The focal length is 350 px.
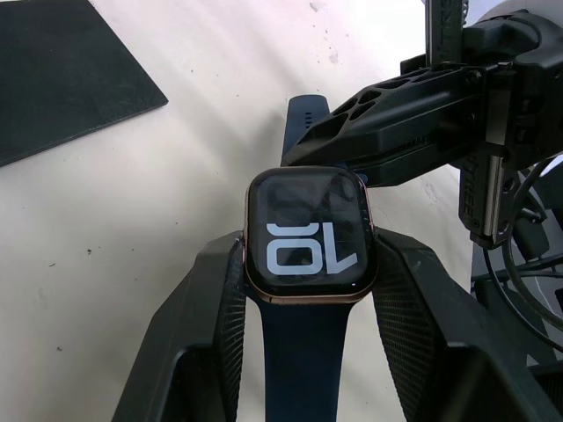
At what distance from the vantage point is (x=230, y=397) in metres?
0.070

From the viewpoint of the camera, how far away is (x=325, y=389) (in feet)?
0.282

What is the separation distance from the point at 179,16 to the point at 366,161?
145 mm

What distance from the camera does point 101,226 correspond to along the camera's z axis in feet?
0.404

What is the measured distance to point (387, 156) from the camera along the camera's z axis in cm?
10.5

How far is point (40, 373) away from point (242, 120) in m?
0.140

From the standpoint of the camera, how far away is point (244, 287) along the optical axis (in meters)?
0.093

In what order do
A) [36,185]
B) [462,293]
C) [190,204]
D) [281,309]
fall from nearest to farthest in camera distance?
[462,293] → [281,309] → [36,185] → [190,204]

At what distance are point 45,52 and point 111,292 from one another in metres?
0.092

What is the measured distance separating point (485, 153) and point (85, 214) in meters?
0.145

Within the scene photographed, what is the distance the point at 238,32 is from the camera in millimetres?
216

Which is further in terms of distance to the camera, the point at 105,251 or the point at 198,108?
the point at 198,108

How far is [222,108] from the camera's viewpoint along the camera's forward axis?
18.2cm

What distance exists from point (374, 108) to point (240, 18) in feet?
0.529

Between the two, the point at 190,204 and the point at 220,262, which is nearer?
the point at 220,262

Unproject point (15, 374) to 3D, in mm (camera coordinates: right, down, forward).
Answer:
(-72, 46, 96)

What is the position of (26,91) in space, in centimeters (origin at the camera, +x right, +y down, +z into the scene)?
(-8.5, -4.0, 11.9)

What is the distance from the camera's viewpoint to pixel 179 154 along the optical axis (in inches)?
6.09

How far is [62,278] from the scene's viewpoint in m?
0.110

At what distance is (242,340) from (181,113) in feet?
0.374

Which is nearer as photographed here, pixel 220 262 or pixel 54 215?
pixel 220 262

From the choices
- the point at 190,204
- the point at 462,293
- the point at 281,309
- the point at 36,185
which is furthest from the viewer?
the point at 190,204

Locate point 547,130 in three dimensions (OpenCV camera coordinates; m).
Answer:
(0.088, -0.025, 0.109)
